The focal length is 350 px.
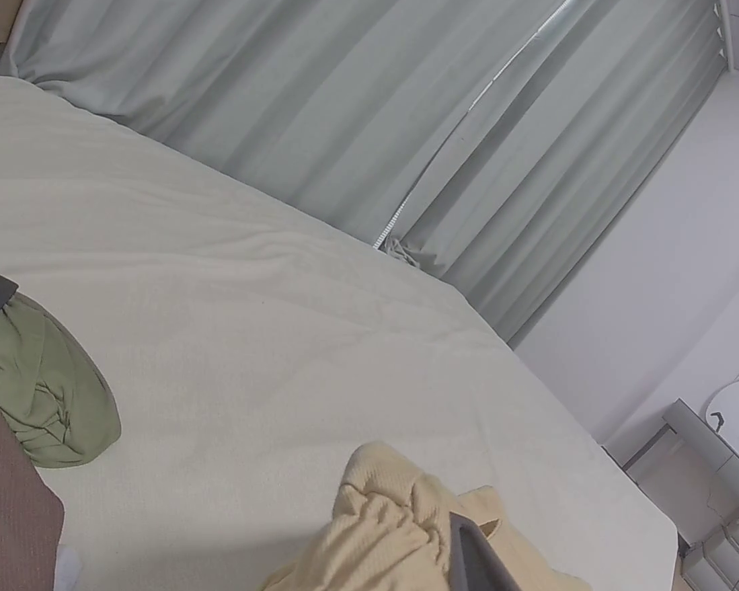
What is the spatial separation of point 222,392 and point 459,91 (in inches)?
50.63

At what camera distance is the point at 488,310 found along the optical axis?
1.931 meters

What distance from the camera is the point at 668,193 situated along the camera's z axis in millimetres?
1713

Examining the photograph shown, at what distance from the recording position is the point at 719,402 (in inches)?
61.12

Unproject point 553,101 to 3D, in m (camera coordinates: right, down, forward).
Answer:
(0.749, -0.854, 1.271)

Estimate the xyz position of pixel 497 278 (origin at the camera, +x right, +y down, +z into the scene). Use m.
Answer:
(0.690, -0.105, 1.821)

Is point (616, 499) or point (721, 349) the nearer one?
point (616, 499)

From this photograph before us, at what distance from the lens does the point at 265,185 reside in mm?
1165

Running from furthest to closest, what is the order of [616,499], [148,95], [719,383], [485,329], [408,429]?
[719,383], [485,329], [148,95], [616,499], [408,429]

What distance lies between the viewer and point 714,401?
5.167 ft

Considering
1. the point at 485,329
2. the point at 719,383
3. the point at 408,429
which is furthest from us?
the point at 719,383

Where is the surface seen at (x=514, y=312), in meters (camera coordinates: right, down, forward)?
(0.889, 0.097, 2.037)

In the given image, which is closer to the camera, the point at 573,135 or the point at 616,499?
the point at 616,499

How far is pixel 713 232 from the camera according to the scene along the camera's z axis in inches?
59.03

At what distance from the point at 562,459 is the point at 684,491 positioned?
2143 mm

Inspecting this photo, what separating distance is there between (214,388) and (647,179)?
8.573ft

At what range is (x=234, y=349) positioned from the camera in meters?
0.411

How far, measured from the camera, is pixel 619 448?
191.2 cm

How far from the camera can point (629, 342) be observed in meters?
1.766

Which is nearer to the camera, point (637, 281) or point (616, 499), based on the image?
point (616, 499)

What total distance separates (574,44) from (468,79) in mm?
544

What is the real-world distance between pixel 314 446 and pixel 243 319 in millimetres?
211

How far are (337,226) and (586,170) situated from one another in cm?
132.8
